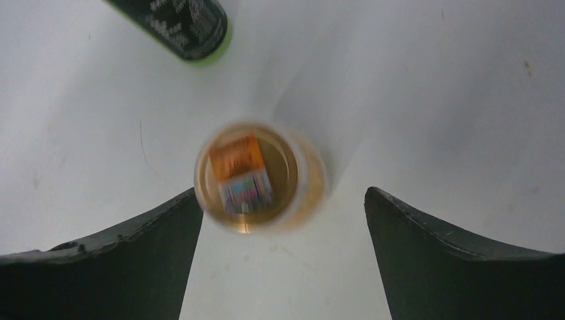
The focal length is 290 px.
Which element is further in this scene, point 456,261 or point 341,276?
point 341,276

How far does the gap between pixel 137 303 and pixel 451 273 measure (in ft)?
0.286

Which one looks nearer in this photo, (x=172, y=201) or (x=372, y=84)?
(x=172, y=201)

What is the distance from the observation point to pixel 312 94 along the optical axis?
19.2 cm

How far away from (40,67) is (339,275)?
0.294m

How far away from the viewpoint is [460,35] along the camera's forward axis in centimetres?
17.8

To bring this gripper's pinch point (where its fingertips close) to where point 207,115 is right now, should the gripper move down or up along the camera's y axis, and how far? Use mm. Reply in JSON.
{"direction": "up", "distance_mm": 50}

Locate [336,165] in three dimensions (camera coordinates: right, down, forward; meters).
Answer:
(0.033, 0.003, 0.184)

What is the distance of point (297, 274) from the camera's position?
0.596 feet

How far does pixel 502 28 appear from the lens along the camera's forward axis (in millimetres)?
174

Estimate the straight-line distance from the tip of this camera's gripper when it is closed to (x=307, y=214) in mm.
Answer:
41

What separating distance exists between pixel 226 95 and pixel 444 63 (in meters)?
0.145

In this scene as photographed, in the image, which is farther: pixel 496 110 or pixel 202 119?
pixel 202 119

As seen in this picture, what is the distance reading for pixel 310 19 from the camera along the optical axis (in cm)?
19.9

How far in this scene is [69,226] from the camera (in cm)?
22.0

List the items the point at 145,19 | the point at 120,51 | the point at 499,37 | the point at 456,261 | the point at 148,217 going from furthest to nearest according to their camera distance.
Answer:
the point at 120,51
the point at 499,37
the point at 145,19
the point at 148,217
the point at 456,261

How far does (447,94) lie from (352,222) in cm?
9.8

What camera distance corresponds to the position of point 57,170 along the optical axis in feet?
0.747

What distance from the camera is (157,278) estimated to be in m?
0.096

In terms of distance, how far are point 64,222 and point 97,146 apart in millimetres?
65

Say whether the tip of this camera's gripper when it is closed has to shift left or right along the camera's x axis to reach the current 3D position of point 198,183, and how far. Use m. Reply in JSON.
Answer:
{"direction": "left", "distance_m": 0.030}

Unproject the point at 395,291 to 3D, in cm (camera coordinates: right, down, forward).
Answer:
(4.3, 5.0, 11.0)

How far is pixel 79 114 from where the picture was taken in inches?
9.03

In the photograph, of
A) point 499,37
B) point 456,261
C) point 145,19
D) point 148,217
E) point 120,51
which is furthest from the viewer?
point 120,51

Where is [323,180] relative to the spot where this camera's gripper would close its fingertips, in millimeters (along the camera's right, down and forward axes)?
(25, -5, 35)

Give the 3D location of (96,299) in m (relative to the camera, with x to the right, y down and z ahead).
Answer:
(-0.044, 0.032, 0.066)

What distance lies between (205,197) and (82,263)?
4.2cm
